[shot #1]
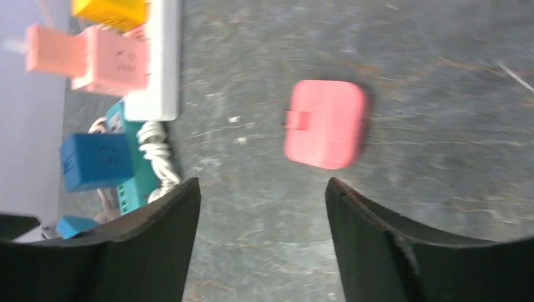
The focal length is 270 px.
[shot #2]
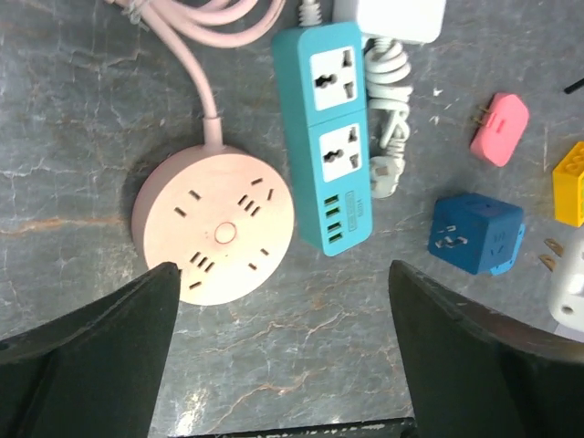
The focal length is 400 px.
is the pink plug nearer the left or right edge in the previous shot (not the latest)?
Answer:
left
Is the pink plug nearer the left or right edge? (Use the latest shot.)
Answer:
right
